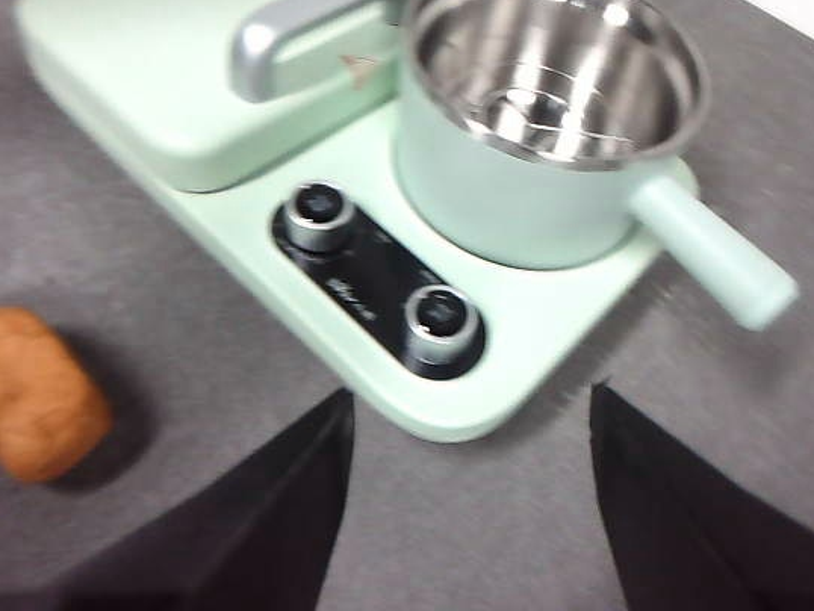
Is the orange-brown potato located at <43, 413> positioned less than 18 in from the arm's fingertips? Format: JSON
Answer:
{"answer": true}
